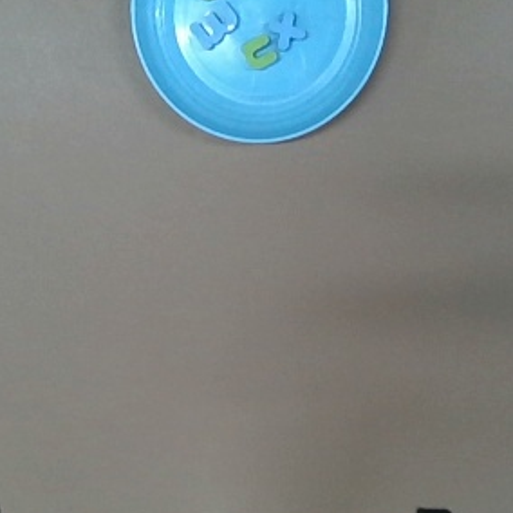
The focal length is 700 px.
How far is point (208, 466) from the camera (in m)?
0.667
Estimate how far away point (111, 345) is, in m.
0.639
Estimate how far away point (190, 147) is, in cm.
59.3
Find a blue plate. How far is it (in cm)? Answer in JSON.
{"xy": [259, 4], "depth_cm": 55.9}
